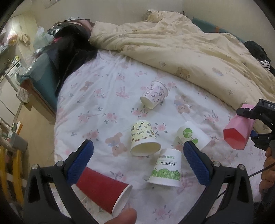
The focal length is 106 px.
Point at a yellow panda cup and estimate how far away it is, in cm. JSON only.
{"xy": [143, 139], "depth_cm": 21.0}
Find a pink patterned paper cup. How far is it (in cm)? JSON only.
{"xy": [155, 95], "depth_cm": 30.3}
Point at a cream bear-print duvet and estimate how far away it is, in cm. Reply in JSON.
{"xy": [172, 43], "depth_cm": 50.2}
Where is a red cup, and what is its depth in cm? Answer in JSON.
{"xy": [103, 191], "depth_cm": 14.3}
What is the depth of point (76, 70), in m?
0.472
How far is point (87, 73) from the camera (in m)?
0.458
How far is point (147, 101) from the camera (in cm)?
31.2
